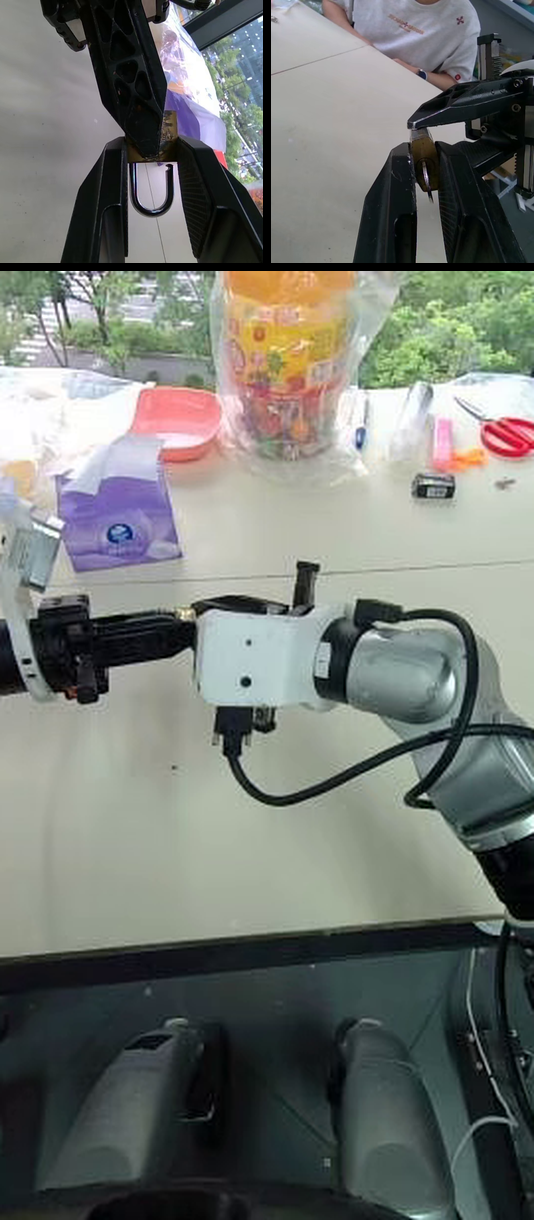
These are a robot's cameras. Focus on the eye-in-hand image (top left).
> For this photo, is the brass padlock at (169,129) or the spot at pixel (227,181) closer to the camera?
[A] the brass padlock at (169,129) [B] the spot at pixel (227,181)
B
> farther from camera: the spot at pixel (39,122) than the spot at pixel (154,53)?
[A] Yes [B] No
A
> what's the real distance the spot at pixel (227,181) to the brass padlock at (169,129)
[A] 0.7 inches [B] 1.4 inches
B
